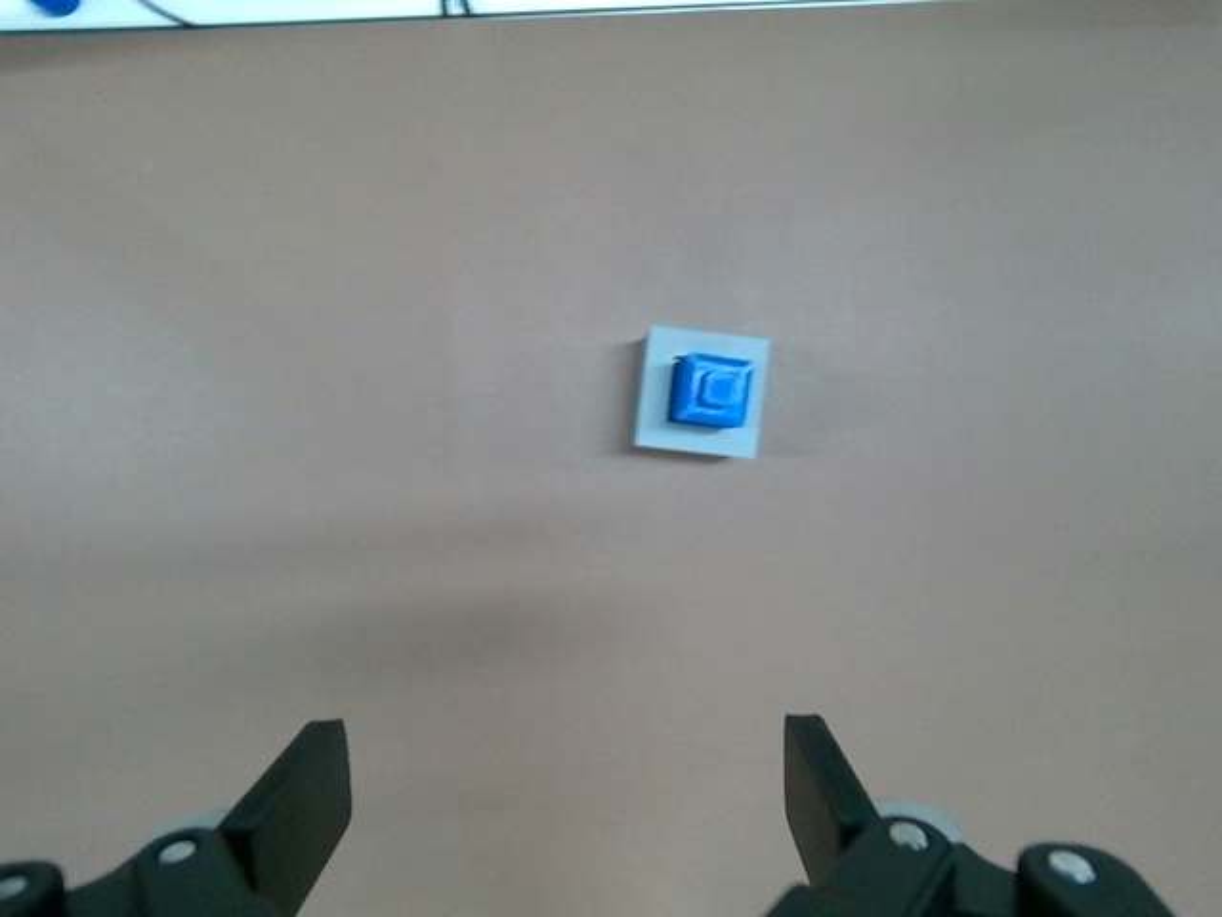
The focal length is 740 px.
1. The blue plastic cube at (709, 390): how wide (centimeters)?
The blue plastic cube at (709, 390) has a width of 5.6 cm.
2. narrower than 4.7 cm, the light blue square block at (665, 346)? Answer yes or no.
No.
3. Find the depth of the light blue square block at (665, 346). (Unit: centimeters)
The camera sees the light blue square block at (665, 346) at a depth of 55.8 cm.
